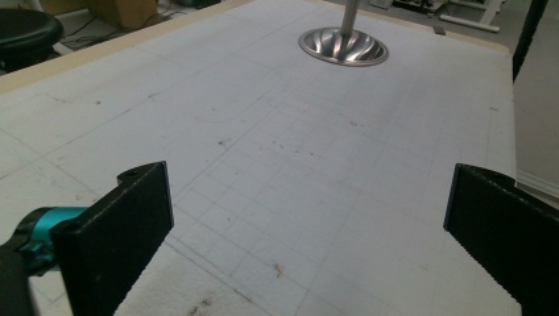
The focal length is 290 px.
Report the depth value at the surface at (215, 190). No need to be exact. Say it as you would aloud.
twenty-four centimetres
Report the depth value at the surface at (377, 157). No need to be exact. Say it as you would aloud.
twenty-eight centimetres
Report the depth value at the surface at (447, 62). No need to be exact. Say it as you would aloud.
forty-six centimetres
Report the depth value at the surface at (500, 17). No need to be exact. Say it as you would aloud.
two hundred seventy-nine centimetres
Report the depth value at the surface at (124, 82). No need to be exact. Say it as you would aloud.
thirty-five centimetres
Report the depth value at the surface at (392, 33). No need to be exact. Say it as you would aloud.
fifty-four centimetres
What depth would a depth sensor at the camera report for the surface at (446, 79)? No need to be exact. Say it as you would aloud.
forty-two centimetres
